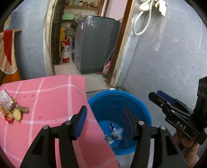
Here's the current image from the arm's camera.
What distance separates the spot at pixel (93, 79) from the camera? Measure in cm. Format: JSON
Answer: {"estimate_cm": 109.6}
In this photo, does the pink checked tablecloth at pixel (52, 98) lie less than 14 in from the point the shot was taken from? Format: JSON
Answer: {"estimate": true}
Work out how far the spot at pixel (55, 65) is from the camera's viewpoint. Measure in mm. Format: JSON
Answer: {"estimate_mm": 1199}
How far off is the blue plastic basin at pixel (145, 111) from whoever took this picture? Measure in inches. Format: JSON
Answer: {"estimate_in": 11.3}
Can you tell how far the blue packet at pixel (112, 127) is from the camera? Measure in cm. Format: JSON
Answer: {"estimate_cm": 45.6}
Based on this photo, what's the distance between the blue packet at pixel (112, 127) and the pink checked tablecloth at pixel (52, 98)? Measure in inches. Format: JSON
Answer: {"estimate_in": 16.3}
